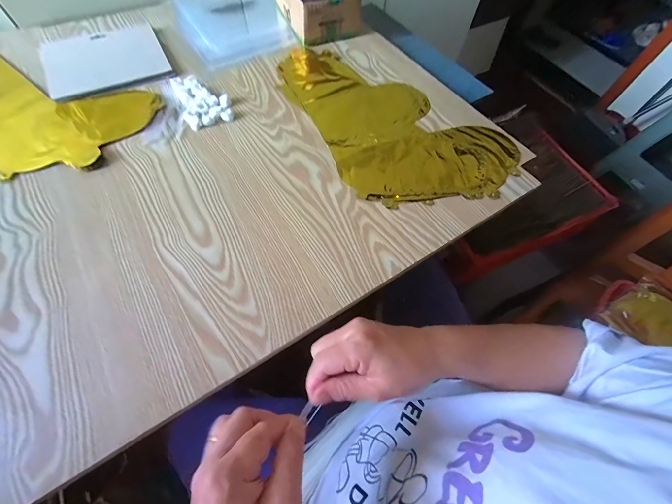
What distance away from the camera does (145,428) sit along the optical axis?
28.1 centimetres

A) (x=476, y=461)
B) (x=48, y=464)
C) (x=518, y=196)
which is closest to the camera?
(x=476, y=461)

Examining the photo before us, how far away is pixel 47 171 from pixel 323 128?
0.410 meters

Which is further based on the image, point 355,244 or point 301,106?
point 301,106

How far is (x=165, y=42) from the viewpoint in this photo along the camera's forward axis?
23.33 inches

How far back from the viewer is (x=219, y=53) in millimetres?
589

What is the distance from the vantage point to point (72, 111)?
1.590ft

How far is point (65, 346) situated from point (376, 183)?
1.383 ft

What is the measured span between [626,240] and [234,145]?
121.5 centimetres

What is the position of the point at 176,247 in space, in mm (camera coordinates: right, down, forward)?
(-204, -6, 376)

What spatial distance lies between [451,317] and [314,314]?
0.396m

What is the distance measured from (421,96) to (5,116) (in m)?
0.694

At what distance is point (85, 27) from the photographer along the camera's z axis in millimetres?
606

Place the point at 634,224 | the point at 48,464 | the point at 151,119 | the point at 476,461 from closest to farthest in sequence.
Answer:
the point at 476,461, the point at 48,464, the point at 151,119, the point at 634,224

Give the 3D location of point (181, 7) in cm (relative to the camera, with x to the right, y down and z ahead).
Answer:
(-35.2, -55.5, 66.8)

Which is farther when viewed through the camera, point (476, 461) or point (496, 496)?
point (476, 461)

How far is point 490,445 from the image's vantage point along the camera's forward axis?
232mm

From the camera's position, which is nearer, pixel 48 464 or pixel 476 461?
pixel 476 461

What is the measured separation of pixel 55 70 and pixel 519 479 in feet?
2.811

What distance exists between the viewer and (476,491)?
21.0cm

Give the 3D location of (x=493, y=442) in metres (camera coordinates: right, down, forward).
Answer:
(0.125, 0.151, 0.233)

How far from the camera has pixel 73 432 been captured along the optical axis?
0.278 metres

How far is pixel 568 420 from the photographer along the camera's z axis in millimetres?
229
